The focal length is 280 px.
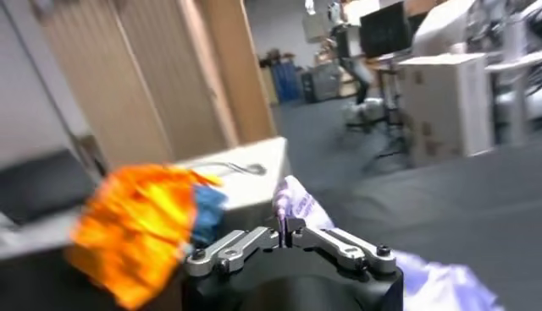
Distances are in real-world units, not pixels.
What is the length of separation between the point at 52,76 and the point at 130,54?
1922 mm

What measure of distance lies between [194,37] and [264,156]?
112.4 cm

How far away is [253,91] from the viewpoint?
2105 millimetres

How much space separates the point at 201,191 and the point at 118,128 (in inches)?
69.63

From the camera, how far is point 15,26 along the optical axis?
9.597 feet

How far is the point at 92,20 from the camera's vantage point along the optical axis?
6.007 feet

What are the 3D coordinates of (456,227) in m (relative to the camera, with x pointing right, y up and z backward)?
(0.279, -0.107, -0.417)

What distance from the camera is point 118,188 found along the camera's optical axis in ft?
1.984

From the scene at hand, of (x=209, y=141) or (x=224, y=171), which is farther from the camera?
(x=209, y=141)

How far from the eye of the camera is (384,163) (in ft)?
8.463

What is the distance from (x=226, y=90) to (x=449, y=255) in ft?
7.009

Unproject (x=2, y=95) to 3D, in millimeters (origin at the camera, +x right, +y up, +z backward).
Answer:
(-2640, 599, -2700)

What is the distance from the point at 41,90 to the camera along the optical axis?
3091 mm

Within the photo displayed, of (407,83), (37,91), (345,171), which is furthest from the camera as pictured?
(37,91)

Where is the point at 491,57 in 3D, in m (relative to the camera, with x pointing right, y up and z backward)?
(1.105, 0.504, -1.386)

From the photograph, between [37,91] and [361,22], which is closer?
[361,22]

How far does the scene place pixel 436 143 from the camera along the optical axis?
5.116ft

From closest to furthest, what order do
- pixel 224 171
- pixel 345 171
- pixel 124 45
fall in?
pixel 224 171 < pixel 124 45 < pixel 345 171

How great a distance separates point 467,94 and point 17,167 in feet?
5.697

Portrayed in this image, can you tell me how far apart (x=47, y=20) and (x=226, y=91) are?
4.125ft

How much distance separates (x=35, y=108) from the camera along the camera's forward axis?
2.983m

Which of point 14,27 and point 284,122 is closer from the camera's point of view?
point 14,27

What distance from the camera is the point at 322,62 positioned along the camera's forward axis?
6.162 m
